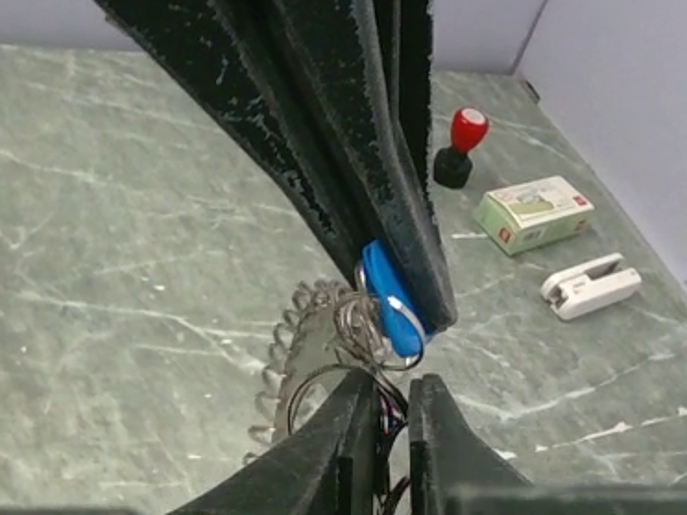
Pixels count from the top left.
Q: Now determine: point (370, 13) or point (202, 305), which is farther from the camera? Tell me briefly.
A: That would be point (202, 305).
Q: the camera and point (36, 155) more than 200cm apart? Yes or no?
A: no
Q: Along the optical axis, what's the offset from point (331, 429) to point (626, 128)? Tell me briefly.
A: My estimate is 68.6cm.
Q: Point (191, 47) and point (433, 174): which one is nearer to the camera? Tell me briefly.
A: Pretty sure it's point (191, 47).
Q: Length of the straight line joining point (36, 155) and point (626, 128)? Tell me briefly.
A: Straight line: 59.4cm.
Q: I want to know how far point (433, 174) is from point (370, 13). Tell me briefly.
A: They're about 62.3cm apart.
